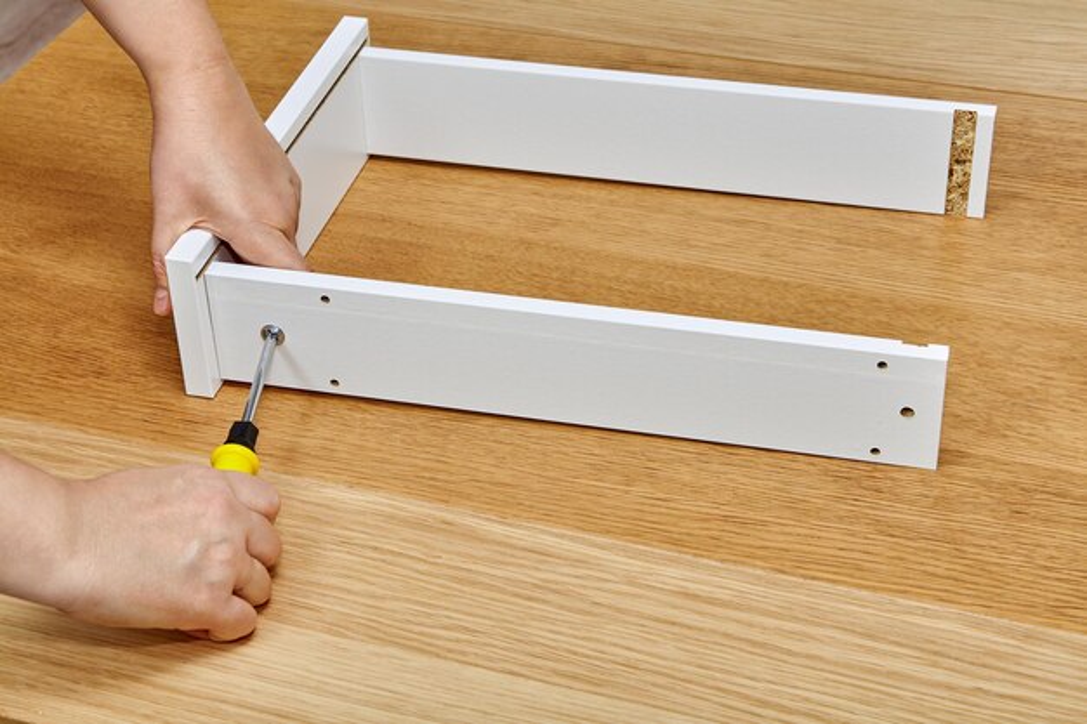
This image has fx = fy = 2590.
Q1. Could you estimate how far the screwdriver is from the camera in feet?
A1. About 4.7 ft.

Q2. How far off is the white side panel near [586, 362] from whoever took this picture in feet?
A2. About 4.8 ft.

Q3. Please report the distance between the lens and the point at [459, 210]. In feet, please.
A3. About 5.5 ft.

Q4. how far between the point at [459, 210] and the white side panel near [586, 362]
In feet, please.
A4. About 0.8 ft.

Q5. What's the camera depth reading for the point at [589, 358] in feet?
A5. About 4.8 ft.

